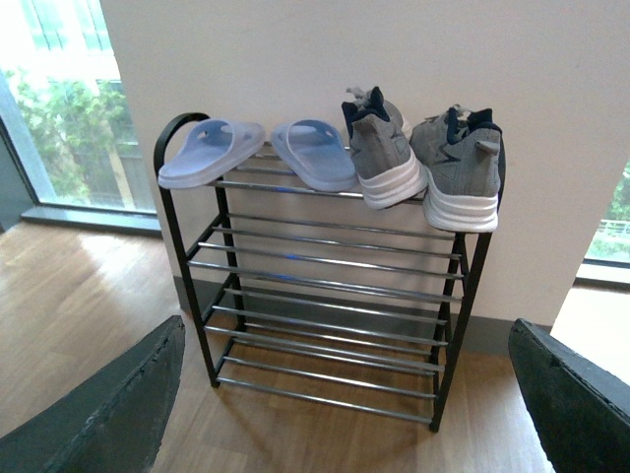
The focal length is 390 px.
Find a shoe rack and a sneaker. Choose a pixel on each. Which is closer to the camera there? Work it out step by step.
Shoe rack: pixel (372, 349), depth ≈ 93.5 cm
Sneaker: pixel (458, 148), depth ≈ 40.8 cm
Comparison: 40.8 < 93.5
Answer: sneaker
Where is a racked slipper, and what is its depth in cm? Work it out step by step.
Pixel: (218, 145)
Edges: (159, 182), (249, 123)
Apparent size = √((249 - 159)² + (182 - 123)²) = 108 px
Physical size ≈ 16.3 cm
Depth = focal length × physical size / apparent size = 390 × 16.3 / 108 = 58.9 cm
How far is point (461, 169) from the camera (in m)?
0.407
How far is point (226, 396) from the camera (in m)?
0.843
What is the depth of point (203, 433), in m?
0.780
